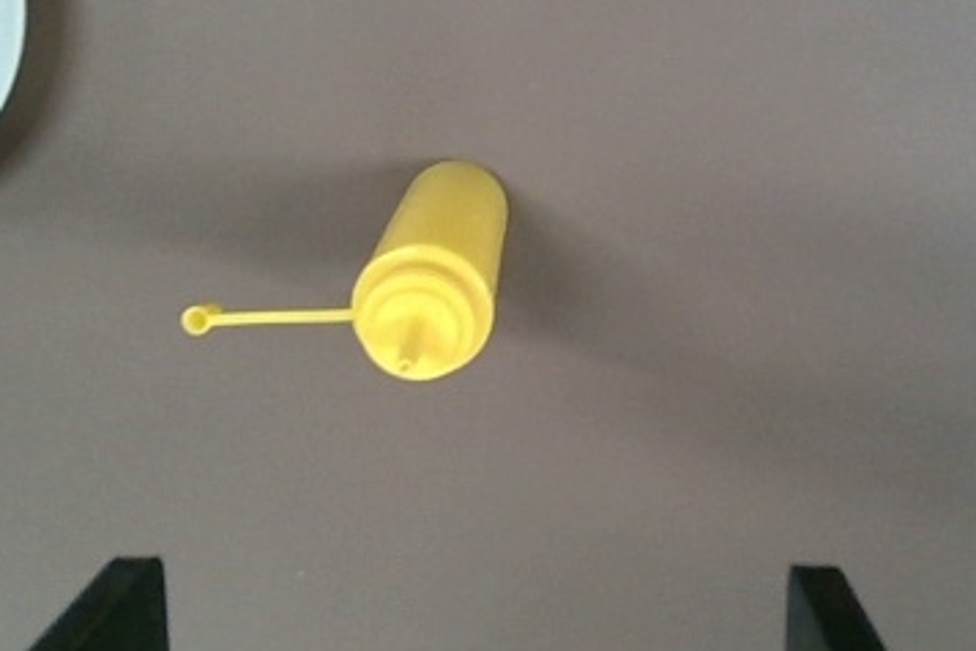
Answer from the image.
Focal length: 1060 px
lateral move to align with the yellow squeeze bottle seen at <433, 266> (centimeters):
left: 3
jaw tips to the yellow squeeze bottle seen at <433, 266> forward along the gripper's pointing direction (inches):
8
